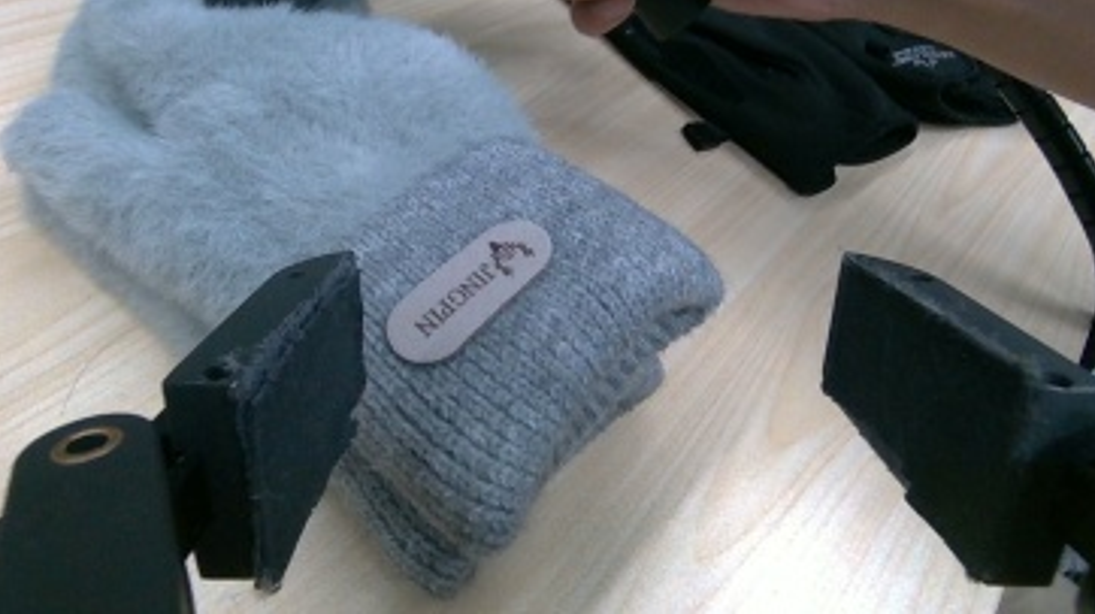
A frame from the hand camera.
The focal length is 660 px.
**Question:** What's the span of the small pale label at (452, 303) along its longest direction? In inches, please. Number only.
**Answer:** 1.6

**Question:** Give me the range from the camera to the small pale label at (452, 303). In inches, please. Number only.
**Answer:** 5.3

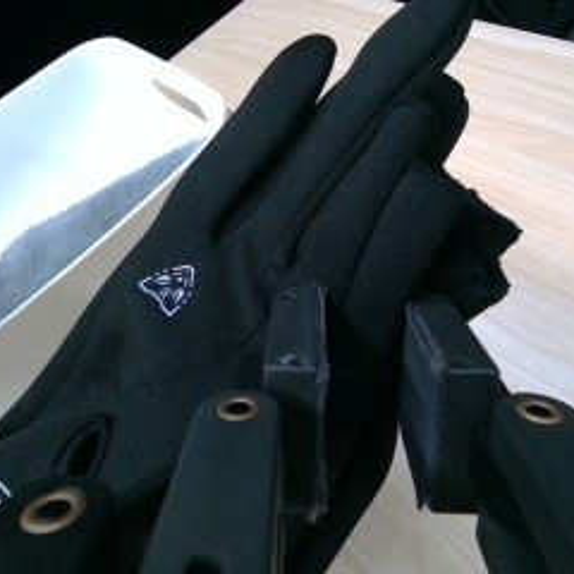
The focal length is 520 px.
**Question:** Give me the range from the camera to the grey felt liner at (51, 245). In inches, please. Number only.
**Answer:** 12.8

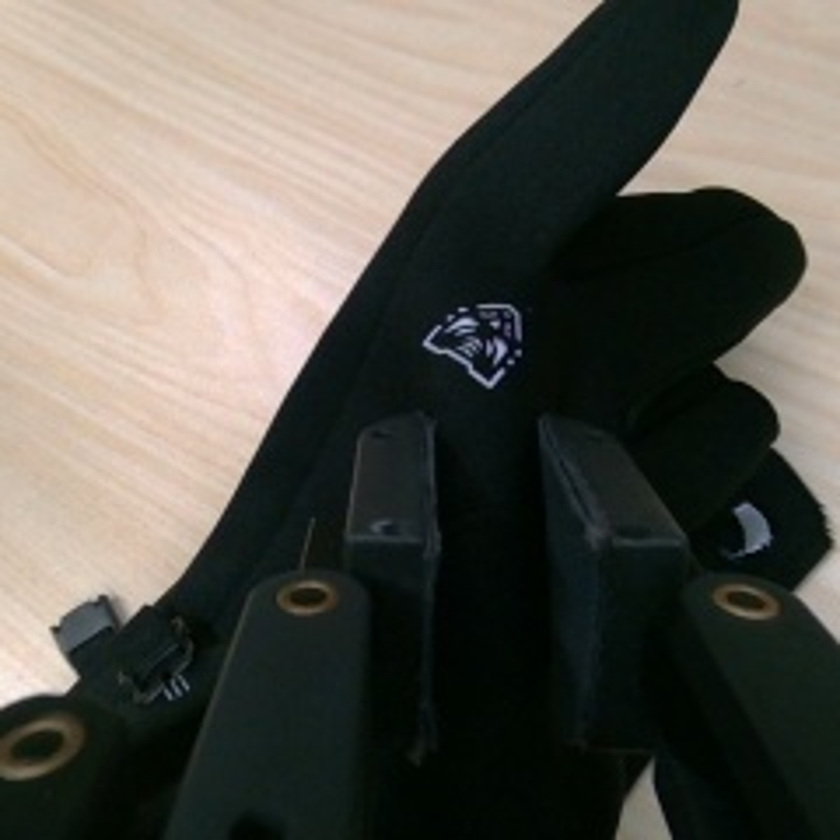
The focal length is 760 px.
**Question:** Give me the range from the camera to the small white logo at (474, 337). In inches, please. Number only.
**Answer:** 3.7

